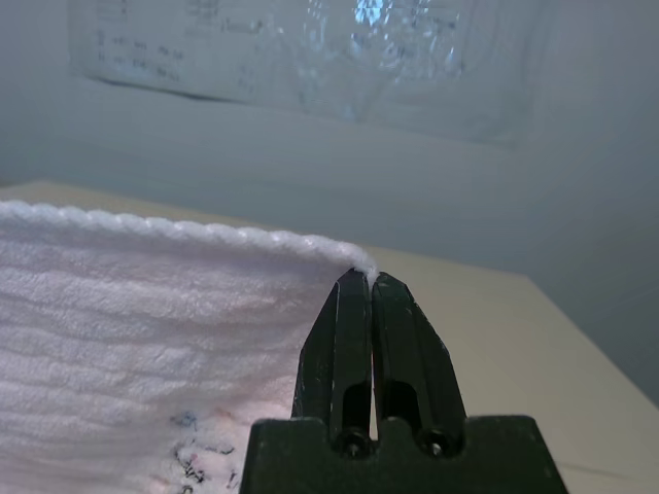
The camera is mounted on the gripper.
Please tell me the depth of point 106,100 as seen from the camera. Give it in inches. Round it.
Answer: Close to 46 inches.
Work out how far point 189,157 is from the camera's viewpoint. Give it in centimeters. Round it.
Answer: Estimated at 118 centimeters.
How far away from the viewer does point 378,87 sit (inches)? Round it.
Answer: About 41 inches.
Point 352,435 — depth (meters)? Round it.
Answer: Point 352,435 sits about 0.07 meters away.
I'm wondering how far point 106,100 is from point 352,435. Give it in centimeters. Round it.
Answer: The distance is about 135 centimeters.
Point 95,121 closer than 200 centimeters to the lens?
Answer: yes
